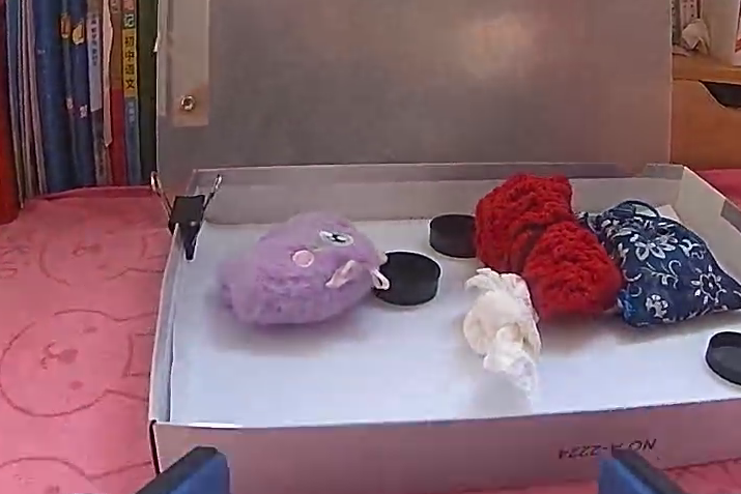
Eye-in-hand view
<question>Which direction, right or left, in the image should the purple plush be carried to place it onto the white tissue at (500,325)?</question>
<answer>Right.</answer>
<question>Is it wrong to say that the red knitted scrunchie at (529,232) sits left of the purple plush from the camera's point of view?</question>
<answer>Yes.</answer>
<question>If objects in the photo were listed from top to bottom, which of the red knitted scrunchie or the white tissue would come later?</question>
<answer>The white tissue.</answer>
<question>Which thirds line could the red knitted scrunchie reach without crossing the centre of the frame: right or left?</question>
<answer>Right.</answer>
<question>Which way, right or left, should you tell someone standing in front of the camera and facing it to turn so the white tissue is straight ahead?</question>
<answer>Left.</answer>
